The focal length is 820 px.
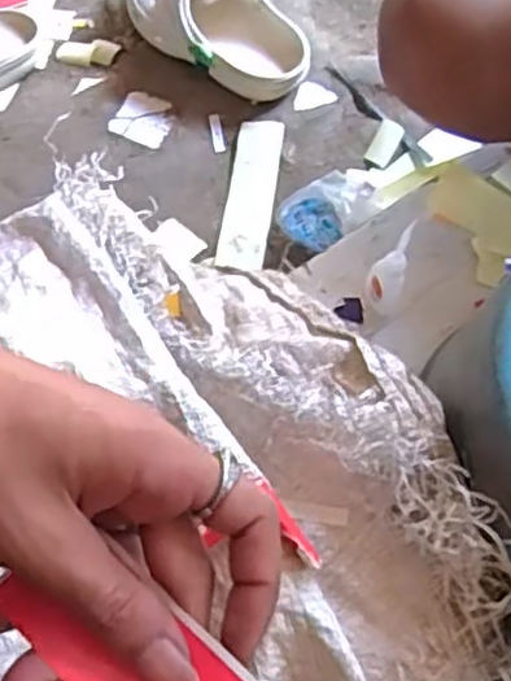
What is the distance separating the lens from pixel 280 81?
2.553ft

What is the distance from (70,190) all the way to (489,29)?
0.969 ft

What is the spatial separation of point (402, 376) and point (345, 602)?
0.13m

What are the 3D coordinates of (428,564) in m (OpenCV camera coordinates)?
(0.091, 0.116, 0.455)

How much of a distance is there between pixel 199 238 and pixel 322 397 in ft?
1.12

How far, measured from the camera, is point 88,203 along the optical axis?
536 millimetres

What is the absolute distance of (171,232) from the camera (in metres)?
0.76

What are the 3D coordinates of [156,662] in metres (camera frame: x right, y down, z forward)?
(-0.031, 0.098, 0.266)

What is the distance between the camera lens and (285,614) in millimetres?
416

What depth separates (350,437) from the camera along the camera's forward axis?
0.45 meters

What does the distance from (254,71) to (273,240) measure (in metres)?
0.18

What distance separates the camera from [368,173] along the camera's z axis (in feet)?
2.59

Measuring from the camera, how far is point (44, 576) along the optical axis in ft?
0.84

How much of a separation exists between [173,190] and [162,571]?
1.818ft

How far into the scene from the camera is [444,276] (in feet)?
2.08

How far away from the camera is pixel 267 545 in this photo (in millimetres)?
278

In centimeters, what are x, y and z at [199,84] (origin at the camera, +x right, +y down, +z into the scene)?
(-5.9, -26.7, 82.5)
